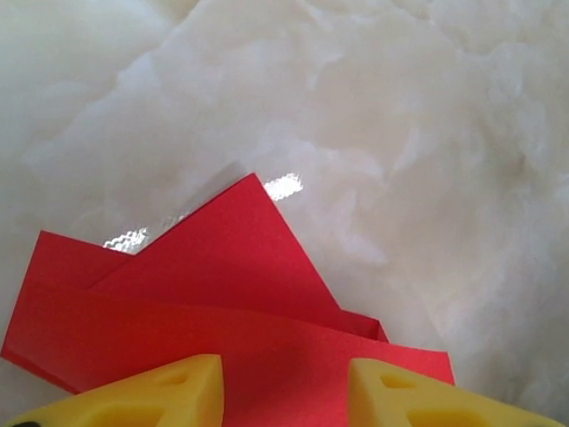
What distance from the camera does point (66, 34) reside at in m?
0.103

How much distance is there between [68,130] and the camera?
0.335 ft

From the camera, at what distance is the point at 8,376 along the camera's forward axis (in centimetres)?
9.4

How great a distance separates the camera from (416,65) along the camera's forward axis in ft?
0.519

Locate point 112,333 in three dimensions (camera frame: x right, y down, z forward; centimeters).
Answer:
(-3.0, 2.1, 8.0)

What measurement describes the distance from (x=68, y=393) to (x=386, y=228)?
99 mm

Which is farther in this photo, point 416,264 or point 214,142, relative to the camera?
point 416,264

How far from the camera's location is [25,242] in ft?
0.317

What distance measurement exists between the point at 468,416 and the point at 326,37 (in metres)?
0.110

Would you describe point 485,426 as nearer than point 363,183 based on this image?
Yes

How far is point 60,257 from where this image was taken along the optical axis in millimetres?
99

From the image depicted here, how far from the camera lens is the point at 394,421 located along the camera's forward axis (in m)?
0.066

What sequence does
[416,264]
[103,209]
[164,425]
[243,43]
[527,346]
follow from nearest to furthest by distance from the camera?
[164,425], [103,209], [243,43], [416,264], [527,346]

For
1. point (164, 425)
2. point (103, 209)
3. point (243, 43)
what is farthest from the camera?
point (243, 43)

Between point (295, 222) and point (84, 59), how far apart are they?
0.219 ft

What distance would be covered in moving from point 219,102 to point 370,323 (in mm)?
78

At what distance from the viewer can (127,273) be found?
0.104 meters

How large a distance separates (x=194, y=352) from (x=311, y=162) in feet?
0.220

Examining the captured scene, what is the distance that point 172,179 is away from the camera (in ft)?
0.372

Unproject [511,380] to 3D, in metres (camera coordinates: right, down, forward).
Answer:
(0.086, 0.063, 0.175)

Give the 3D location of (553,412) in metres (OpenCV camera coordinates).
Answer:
(0.109, 0.080, 0.187)

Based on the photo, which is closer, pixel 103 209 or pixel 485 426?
pixel 485 426

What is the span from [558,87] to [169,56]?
0.175m
